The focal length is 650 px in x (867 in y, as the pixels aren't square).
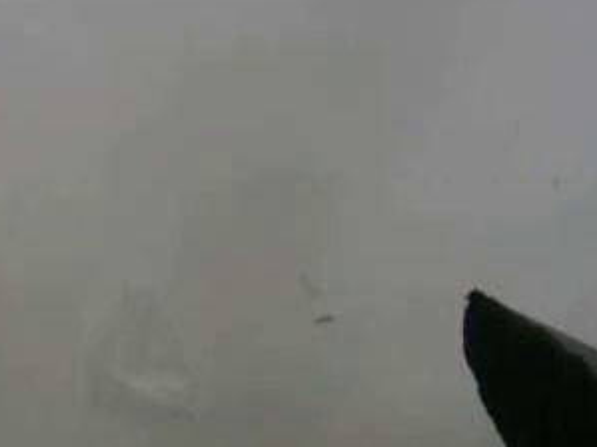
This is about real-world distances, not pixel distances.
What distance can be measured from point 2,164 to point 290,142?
0.610ft

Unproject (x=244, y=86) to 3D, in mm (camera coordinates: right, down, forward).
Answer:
(-35, -63, 413)

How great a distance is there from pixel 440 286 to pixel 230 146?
0.149 metres

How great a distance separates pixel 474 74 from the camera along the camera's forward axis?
16.85 inches

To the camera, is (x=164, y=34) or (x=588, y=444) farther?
(x=164, y=34)

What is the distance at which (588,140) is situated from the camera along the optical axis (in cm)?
43.9

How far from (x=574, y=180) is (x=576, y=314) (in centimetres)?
6.3

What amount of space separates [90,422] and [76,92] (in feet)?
0.542

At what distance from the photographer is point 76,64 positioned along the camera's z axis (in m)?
0.400

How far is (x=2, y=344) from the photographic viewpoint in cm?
40.8

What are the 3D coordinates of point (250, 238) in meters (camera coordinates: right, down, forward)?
(-0.032, 0.007, 0.421)

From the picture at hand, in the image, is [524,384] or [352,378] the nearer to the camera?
[524,384]

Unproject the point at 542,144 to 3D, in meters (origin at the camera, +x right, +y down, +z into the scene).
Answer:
(0.143, -0.034, 0.436)

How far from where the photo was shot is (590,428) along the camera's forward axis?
0.337 feet

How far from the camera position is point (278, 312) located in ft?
1.401

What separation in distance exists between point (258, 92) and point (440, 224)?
5.10 inches

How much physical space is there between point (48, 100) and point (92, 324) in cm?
11.3

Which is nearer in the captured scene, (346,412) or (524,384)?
(524,384)

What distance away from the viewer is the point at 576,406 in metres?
0.105

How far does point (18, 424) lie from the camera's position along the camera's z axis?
0.414m

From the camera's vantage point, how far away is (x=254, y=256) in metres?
0.422
